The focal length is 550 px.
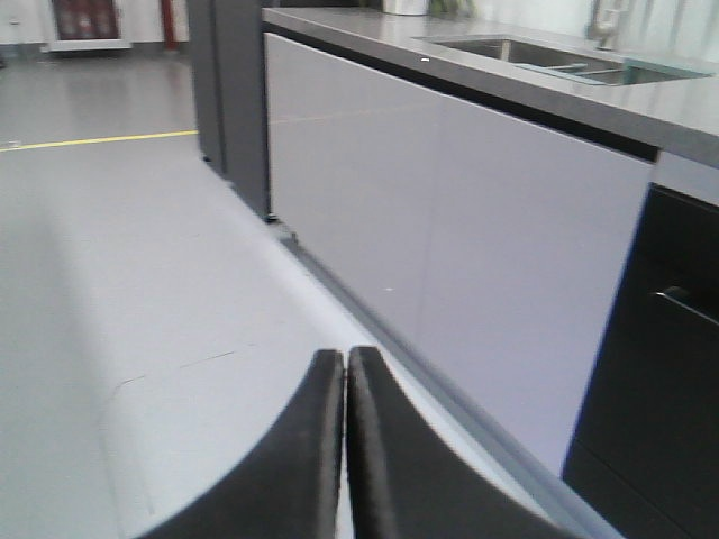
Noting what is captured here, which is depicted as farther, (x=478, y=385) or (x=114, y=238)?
(x=114, y=238)

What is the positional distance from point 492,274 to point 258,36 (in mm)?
1249

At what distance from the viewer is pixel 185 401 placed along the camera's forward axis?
4.369 feet

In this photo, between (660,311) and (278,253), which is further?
(278,253)

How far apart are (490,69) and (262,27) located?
109.4 centimetres

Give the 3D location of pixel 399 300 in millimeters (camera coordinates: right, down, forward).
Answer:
(140, 143, 1420)

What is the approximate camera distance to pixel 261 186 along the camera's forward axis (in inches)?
86.02

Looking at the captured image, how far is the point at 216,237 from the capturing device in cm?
211.4

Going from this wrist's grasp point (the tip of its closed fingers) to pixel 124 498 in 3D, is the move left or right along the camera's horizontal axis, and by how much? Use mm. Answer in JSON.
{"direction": "left", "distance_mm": 445}

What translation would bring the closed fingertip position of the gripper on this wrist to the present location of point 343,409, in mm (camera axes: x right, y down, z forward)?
(0, -5, -35)

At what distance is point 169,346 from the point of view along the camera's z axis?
4.992 feet

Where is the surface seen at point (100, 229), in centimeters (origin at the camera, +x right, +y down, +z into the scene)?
(-94.4, -5.8, 216.9)

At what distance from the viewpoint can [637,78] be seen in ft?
4.16

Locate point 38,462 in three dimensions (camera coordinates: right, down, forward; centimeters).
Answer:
(-65.4, 46.6, 120.1)

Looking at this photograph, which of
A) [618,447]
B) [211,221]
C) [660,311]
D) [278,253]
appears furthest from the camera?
[211,221]

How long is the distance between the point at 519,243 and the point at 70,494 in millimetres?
1017

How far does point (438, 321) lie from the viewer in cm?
128.8

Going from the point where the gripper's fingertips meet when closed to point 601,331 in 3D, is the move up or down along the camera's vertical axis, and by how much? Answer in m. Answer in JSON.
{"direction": "down", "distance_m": 0.116}

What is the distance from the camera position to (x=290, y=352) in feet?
4.94

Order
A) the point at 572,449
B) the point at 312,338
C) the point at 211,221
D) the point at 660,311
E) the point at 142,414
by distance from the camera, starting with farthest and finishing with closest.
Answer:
the point at 211,221 > the point at 312,338 > the point at 142,414 > the point at 572,449 > the point at 660,311

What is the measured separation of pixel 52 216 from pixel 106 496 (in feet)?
4.76

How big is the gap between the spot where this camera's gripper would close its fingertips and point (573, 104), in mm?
846

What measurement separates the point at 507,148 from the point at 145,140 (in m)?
2.58

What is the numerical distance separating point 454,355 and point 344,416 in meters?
1.22

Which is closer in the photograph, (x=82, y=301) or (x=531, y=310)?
(x=531, y=310)

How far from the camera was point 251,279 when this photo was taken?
1851 mm

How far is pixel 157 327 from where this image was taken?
1.60 meters
